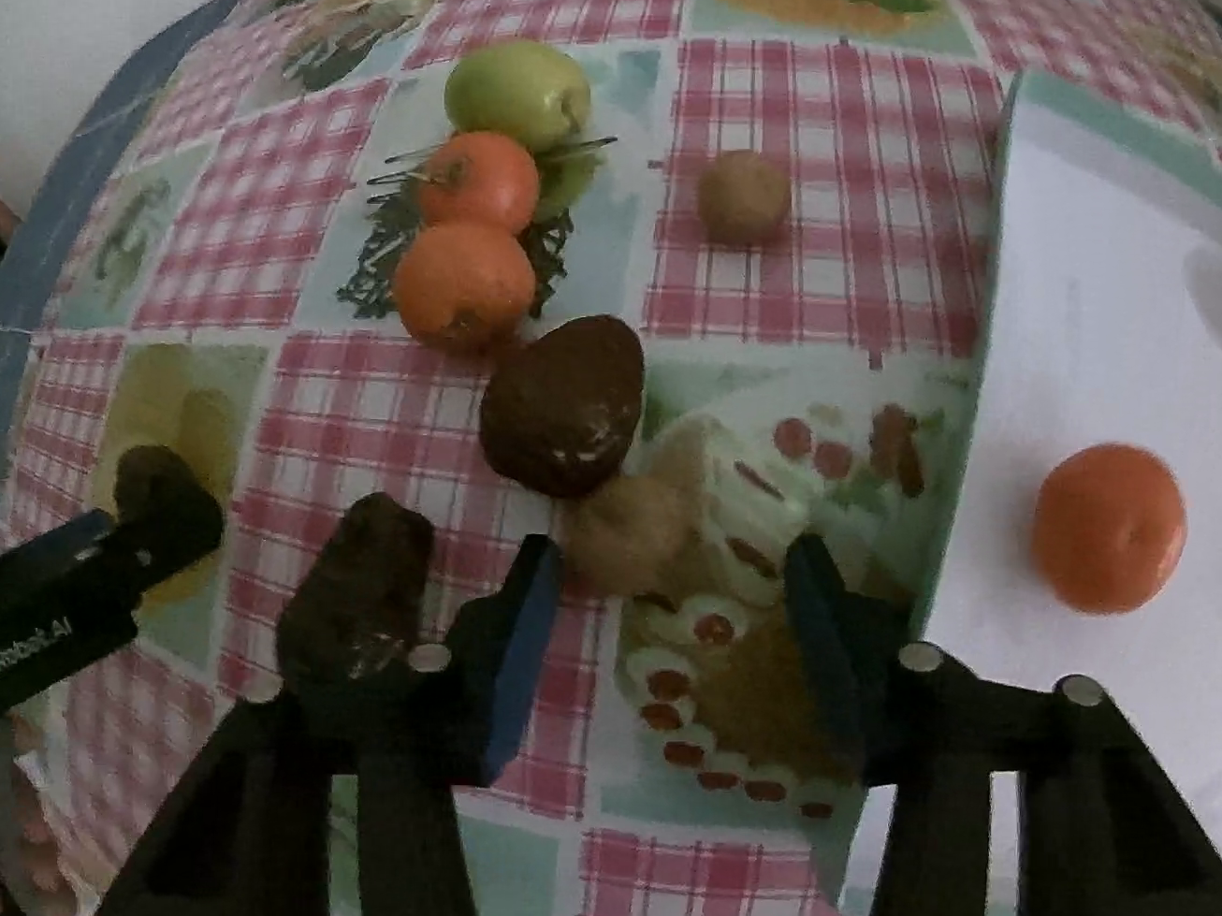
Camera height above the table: 13.4 centimetres.
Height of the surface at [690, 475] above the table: 0.0 centimetres.
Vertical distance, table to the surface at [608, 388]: 2.3 centimetres.
